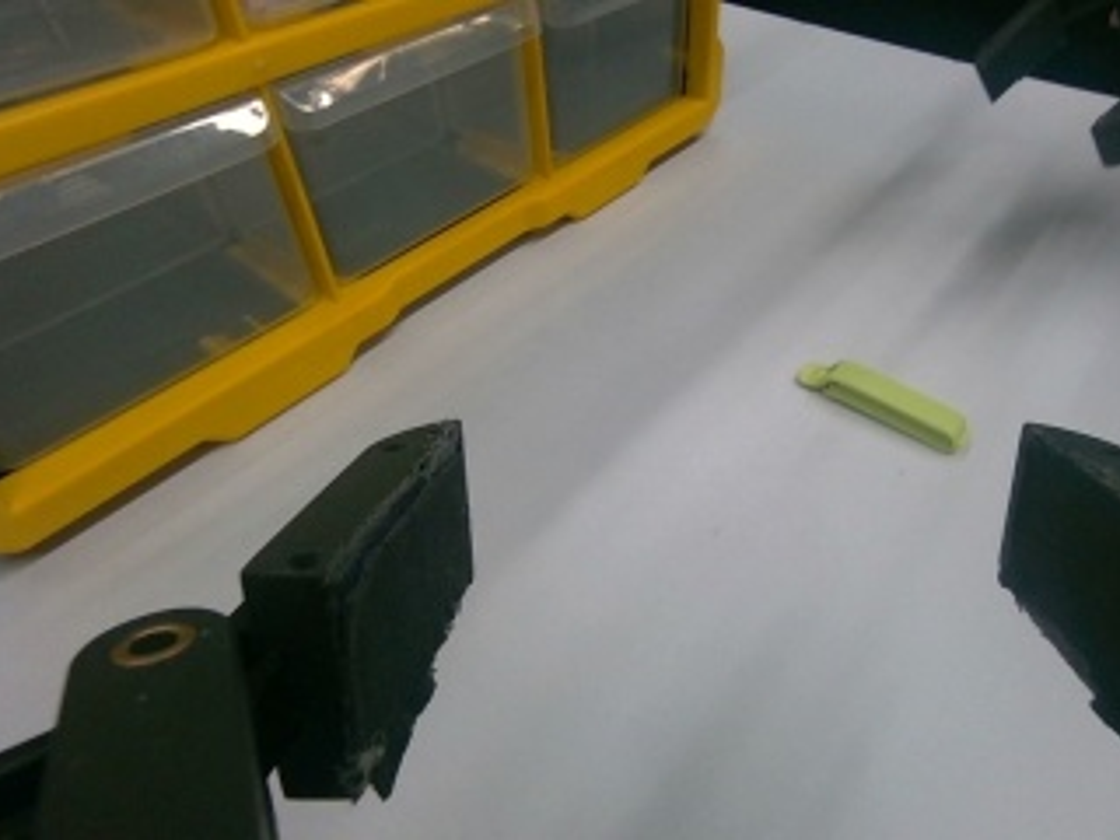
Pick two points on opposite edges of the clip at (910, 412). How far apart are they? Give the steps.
Physical span ≈ 6.6 cm
Endpoints: (813, 365), (967, 439)
Apparent span = sqrt((967 - 813)^2 + (439 - 365)^2) = 171 px
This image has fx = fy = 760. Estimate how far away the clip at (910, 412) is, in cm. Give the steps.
Depth = focal length * physical span / apparent span = 760 * 6.6 / 171 = 29.3 cm
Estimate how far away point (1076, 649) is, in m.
0.09
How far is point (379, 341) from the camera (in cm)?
31.6
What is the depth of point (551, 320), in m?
0.33
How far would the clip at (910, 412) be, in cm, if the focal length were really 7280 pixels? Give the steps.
Depth = focal length * physical span / apparent span = 7280 * 6.6 / 171 = 281.0 cm
